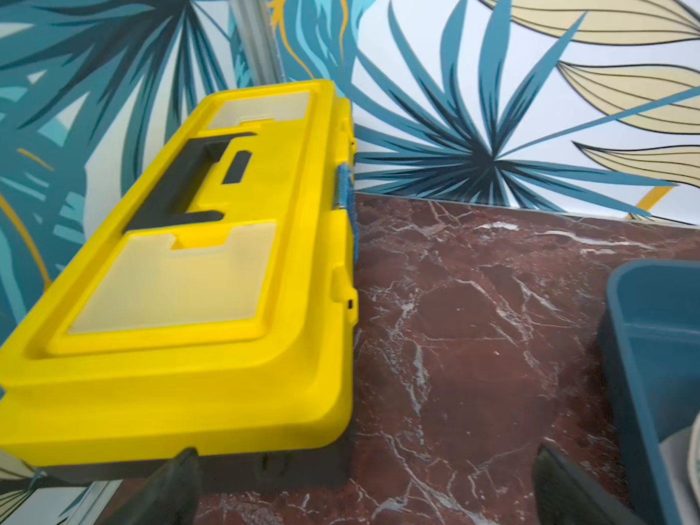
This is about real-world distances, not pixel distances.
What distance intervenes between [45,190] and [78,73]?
0.309 feet

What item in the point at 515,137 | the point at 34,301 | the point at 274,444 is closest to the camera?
the point at 274,444

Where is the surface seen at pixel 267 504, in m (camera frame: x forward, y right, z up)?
(0.260, -0.064, -0.177)

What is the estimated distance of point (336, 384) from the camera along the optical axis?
0.15 metres

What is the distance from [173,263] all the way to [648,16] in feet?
1.57

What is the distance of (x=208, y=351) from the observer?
0.482 ft

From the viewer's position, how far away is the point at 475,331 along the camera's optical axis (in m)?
0.34

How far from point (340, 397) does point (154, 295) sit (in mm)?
108

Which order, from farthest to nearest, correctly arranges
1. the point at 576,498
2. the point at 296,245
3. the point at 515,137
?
1. the point at 515,137
2. the point at 296,245
3. the point at 576,498

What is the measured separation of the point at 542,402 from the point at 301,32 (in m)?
0.49

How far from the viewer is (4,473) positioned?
0.27 meters

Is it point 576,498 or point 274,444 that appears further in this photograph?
point 274,444

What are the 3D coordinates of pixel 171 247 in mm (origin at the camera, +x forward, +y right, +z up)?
(204, -105, 8)

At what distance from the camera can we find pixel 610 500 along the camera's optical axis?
0.223 feet

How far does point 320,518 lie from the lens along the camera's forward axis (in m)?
0.25

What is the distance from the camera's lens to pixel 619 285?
10.93 inches

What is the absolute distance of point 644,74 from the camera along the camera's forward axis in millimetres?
352

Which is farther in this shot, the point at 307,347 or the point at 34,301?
the point at 34,301

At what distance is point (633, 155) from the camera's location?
400 millimetres

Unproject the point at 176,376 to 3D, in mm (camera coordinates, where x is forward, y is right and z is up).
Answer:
(143, -72, -45)

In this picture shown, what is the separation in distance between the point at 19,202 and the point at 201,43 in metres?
0.25

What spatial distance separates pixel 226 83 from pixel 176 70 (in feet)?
0.26

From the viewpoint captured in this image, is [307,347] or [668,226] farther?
[668,226]
